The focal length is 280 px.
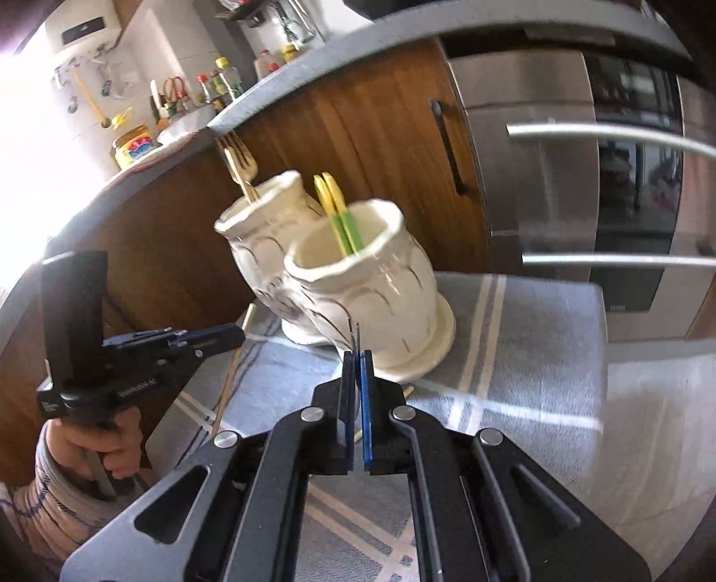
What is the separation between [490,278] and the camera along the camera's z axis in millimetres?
248

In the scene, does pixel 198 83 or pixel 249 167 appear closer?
pixel 249 167

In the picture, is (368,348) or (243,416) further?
(243,416)

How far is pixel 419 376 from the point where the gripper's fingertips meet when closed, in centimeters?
7.6

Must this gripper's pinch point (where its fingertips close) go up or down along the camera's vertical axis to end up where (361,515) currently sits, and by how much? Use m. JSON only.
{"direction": "down", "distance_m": 0.112}

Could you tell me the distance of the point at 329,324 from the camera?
16.7 cm

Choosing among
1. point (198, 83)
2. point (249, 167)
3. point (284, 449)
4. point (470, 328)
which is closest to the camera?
point (284, 449)

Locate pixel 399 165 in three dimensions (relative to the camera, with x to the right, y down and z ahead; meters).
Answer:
(0.072, -0.204, 0.404)

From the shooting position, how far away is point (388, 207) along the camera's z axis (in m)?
0.173

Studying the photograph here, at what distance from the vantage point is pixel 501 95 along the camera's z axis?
25.7 centimetres

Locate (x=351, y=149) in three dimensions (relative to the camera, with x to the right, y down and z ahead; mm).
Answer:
(-6, -237, 412)

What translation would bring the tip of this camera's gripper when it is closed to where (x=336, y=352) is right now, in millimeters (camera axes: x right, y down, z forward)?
(-19, 20, 135)

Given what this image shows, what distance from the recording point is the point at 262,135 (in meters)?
0.444

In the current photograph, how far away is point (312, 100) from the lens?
36.4 centimetres

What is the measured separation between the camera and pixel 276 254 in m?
0.195

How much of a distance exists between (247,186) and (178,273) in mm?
308

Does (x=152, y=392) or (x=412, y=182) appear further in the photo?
(x=412, y=182)

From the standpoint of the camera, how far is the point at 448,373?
199 millimetres

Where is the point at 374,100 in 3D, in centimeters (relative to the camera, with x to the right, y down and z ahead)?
(2.9, -28.5, 33.4)

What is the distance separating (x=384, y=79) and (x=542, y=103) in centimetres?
22.4

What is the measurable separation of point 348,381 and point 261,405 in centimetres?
18.9

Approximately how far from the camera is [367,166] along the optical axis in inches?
16.79

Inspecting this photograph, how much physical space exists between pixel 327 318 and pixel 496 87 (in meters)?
0.363

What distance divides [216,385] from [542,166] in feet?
1.742

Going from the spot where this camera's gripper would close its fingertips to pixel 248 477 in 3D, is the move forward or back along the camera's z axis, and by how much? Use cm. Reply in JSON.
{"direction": "back", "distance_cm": 6.8}

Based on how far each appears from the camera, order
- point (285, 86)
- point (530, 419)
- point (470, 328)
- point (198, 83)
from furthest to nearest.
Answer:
1. point (198, 83)
2. point (285, 86)
3. point (470, 328)
4. point (530, 419)

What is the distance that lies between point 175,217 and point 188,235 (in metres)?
0.045
